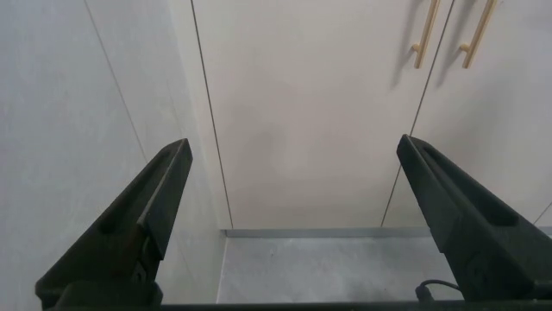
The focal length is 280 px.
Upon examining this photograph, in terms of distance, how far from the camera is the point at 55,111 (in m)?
0.185

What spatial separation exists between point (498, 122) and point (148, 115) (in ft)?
2.095

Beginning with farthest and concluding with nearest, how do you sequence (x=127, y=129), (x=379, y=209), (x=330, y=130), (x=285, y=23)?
(x=379, y=209) → (x=330, y=130) → (x=285, y=23) → (x=127, y=129)

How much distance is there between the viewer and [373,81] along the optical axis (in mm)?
487

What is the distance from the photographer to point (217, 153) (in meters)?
0.566

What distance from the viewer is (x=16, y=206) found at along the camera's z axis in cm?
16.1

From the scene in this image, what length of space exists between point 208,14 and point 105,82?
0.219 m

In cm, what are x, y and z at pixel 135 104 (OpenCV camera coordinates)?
(-14.4, -5.6, 28.8)

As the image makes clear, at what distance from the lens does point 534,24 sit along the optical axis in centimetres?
43.9

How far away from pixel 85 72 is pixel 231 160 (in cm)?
37.9

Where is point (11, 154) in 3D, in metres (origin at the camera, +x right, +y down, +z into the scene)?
(-0.149, -0.003, 0.156)

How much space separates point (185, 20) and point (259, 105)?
17.8 centimetres

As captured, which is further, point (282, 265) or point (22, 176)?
point (282, 265)

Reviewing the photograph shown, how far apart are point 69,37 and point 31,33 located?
0.101ft

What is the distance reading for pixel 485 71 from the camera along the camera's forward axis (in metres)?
0.485

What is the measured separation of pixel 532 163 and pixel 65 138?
0.855m

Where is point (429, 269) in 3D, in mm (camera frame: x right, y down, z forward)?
(411, 297, 742)

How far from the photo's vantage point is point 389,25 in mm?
425

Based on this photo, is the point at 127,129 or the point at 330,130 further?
the point at 330,130

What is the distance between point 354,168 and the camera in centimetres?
61.2

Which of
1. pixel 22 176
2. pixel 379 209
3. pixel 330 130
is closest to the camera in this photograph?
pixel 22 176

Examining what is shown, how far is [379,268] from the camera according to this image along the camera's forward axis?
0.750 meters

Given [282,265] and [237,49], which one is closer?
[237,49]
